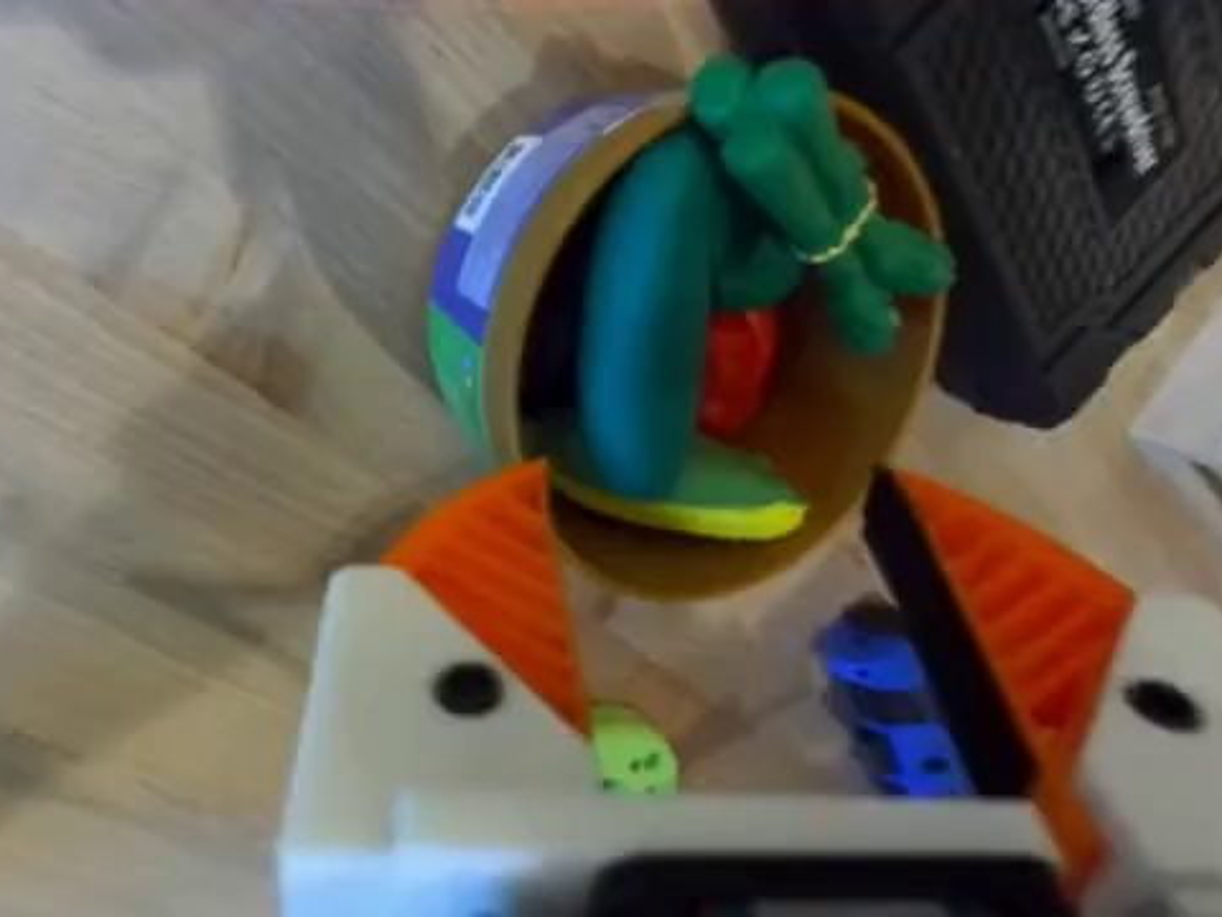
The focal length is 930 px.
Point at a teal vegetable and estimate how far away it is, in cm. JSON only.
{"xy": [645, 306], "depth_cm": 21.9}
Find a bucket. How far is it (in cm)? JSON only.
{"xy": [497, 296], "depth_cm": 22.4}
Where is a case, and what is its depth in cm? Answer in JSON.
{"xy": [1062, 154], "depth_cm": 31.2}
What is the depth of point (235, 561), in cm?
31.2
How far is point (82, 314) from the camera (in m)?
0.265
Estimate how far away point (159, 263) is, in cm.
26.8
